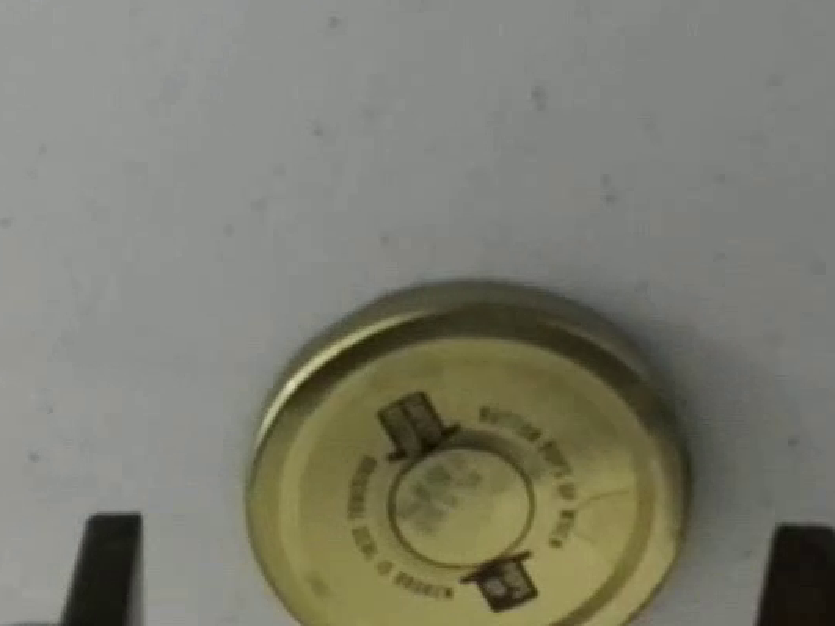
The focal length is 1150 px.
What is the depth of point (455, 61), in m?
0.16
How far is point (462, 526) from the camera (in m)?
0.18
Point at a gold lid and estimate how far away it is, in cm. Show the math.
Pixel: (468, 477)
Opposite edges: (248, 484), (686, 484)
Size in the image = 686 - 248 = 438 px
Real size ≈ 6.7 cm
Distance = focal length · real size / size in the image = 1150 · 6.7 / 438 = 17.6 cm
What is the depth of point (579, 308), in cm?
17.1
